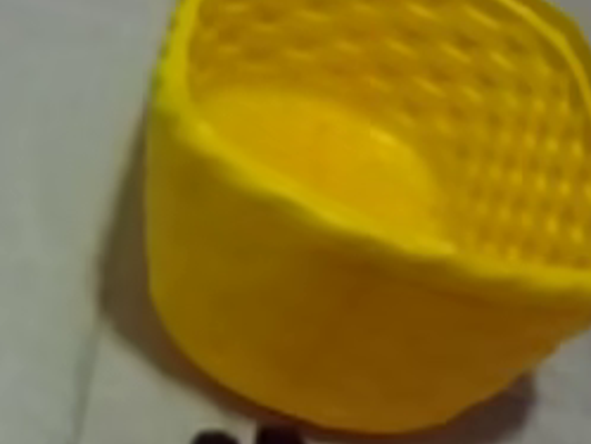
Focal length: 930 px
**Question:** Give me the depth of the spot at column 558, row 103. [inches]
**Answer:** about 15.0 inches

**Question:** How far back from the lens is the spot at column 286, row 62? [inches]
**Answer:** about 17.0 inches

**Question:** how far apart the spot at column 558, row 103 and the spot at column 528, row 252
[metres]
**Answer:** about 0.069 metres

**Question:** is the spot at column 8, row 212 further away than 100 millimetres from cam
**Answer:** yes

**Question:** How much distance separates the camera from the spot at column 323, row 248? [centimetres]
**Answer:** about 24.1 centimetres

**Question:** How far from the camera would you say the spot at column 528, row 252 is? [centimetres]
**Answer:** about 36.3 centimetres

